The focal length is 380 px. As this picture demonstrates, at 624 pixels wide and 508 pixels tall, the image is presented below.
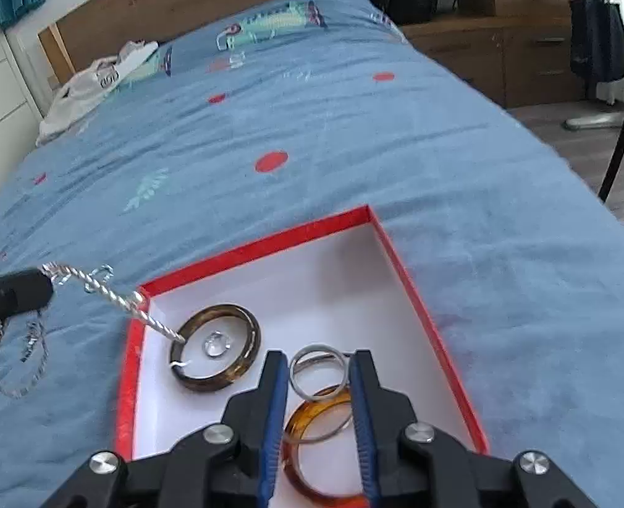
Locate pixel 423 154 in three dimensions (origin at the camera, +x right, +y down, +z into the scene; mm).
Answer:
(120, -108, 389)

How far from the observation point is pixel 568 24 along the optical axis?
112.4 centimetres

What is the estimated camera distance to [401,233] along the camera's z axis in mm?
307

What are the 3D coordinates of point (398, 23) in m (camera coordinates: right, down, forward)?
(0.335, -0.908, 1.273)

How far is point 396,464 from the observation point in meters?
0.072

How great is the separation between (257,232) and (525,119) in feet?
4.824

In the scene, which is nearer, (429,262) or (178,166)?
(429,262)

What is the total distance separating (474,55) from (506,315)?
57.39 inches

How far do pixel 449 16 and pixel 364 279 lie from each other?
1.498 metres

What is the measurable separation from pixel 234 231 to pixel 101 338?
0.170 metres

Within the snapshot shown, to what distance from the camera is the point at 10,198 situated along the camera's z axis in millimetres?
810

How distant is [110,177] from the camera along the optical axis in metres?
0.615

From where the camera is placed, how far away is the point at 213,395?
0.249 metres

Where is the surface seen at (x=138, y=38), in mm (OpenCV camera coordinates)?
(-819, -1017, 1449)

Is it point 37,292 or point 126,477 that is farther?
point 37,292

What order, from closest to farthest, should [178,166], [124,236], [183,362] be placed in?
[183,362]
[124,236]
[178,166]

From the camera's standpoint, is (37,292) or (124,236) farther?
(124,236)

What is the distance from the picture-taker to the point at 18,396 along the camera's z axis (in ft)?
0.934

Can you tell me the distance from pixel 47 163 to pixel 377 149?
3.263ft

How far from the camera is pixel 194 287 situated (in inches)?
12.29

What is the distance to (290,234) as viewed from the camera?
29.7 cm

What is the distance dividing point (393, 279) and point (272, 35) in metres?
1.129

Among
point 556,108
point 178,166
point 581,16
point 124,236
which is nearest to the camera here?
point 124,236
